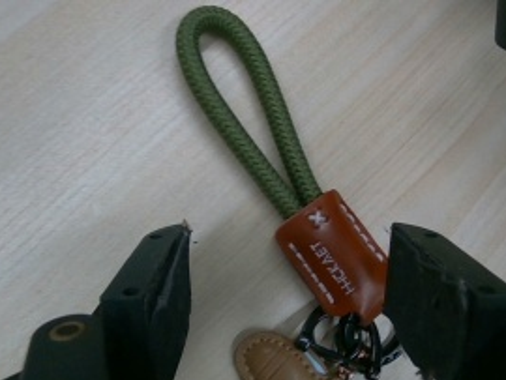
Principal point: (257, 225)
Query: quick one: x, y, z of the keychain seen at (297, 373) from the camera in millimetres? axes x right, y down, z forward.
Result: (12, 44, 121)
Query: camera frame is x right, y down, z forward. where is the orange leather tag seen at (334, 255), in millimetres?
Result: (22, 9, 116)
